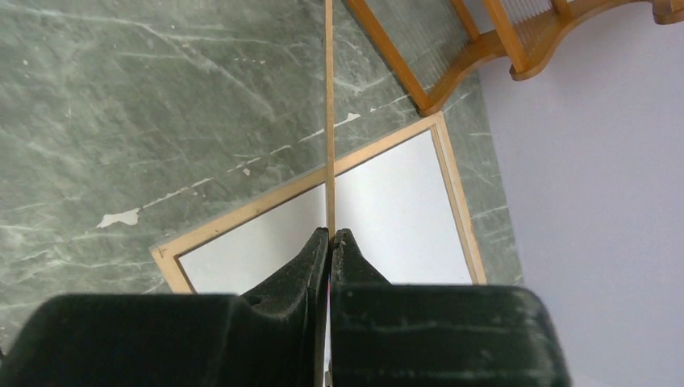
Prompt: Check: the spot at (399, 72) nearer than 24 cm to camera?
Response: No.

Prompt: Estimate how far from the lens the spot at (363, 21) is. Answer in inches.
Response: The z-distance from the camera to the spot at (363, 21) is 17.9 in.

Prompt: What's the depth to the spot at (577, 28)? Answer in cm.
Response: Relative to the camera, the spot at (577, 28) sits at a depth of 48.0 cm.

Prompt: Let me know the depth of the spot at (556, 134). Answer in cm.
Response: The distance from the camera to the spot at (556, 134) is 56.3 cm.

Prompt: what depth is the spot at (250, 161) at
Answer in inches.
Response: The distance from the camera to the spot at (250, 161) is 15.8 in.

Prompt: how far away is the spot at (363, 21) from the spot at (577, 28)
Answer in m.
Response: The real-world distance between the spot at (577, 28) and the spot at (363, 21) is approximately 0.299 m.

